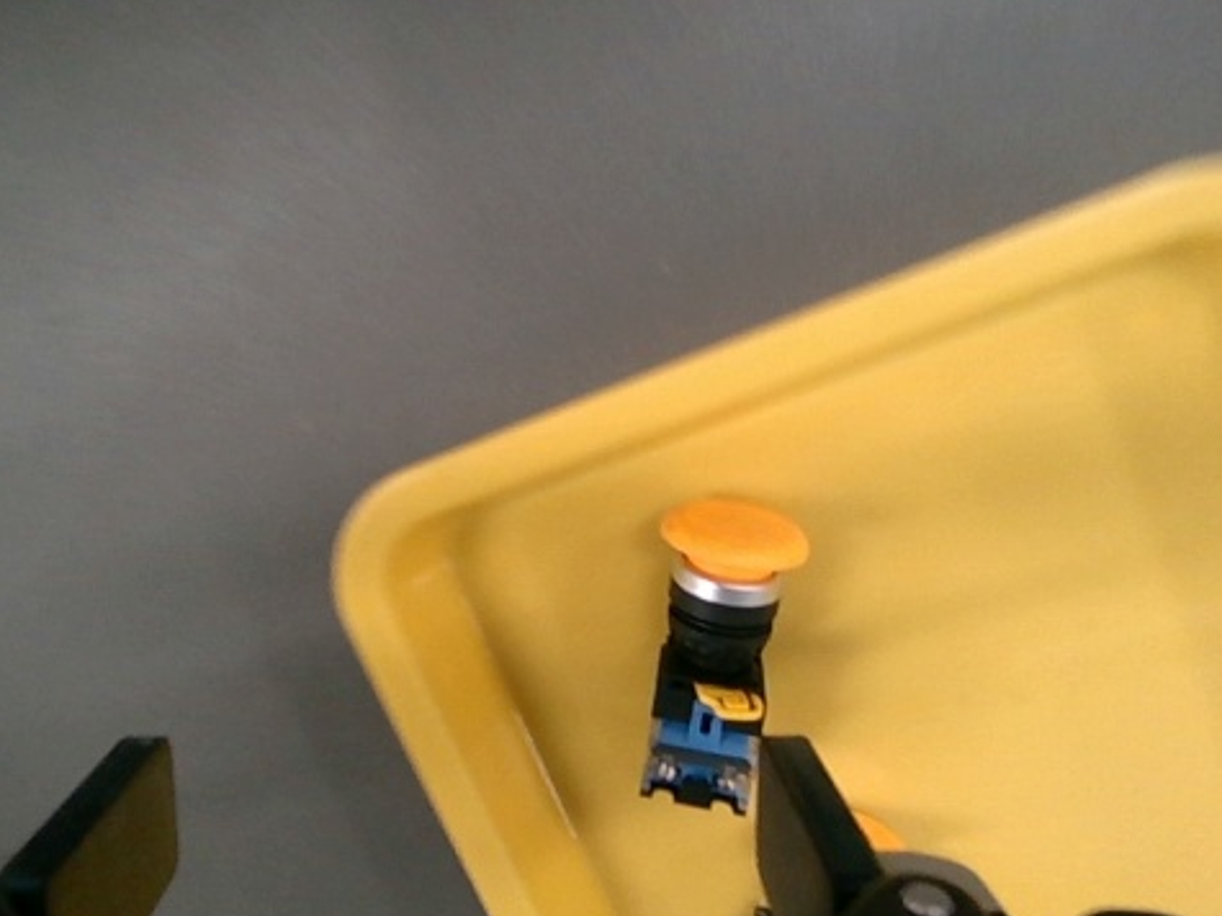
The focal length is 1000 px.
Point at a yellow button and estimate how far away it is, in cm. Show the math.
Pixel: (742, 544)
Edge pixels: (661, 528), (806, 552)
Apparent size = √((806 − 661)² + (552 − 528)²) = 147 px
True size ≈ 3.7 cm
Distance = focal length × true size ÷ apparent size = 1000 × 3.7 ÷ 147 = 25.2 cm
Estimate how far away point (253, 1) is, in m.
0.279
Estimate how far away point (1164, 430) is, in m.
0.256
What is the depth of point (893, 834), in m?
0.295
